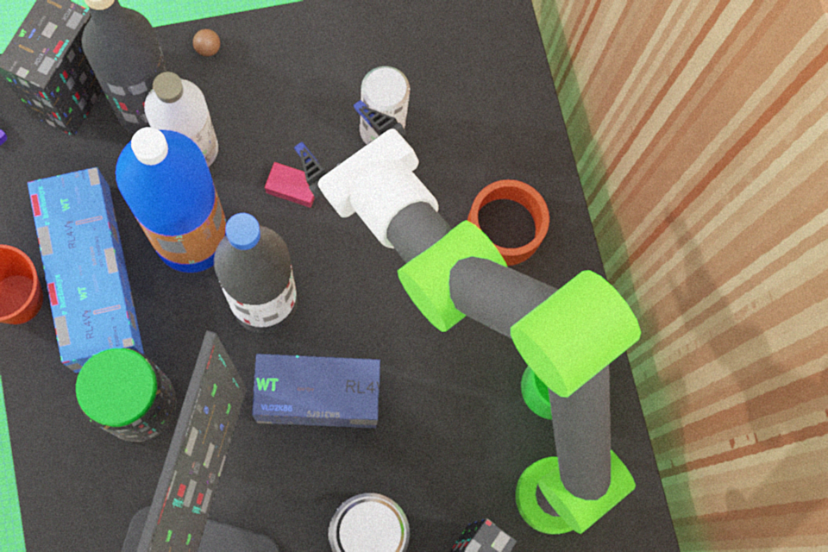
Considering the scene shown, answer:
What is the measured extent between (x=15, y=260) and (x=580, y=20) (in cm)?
71.7

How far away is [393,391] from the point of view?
1.332 meters

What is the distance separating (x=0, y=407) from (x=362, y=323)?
888mm

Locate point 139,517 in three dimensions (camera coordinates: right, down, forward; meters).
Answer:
(-0.302, 0.266, 1.272)

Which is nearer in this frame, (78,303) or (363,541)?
(363,541)

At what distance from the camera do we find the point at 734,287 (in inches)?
42.84

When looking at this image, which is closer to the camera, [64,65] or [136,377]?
[136,377]

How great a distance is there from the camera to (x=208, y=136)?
1.316m

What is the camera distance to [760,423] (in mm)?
1093

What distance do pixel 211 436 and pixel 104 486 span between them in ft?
0.922

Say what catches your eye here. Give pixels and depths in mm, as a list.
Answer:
- box [84, 266]: 1277 mm

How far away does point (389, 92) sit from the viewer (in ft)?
4.189

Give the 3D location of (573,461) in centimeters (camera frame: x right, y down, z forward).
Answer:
(13.8, 16.2, 100.7)

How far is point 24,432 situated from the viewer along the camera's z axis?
4.253 feet

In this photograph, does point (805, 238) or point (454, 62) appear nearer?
point (805, 238)

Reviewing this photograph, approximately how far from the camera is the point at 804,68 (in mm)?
866

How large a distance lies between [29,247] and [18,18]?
0.927 m

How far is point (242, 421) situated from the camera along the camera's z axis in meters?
1.314
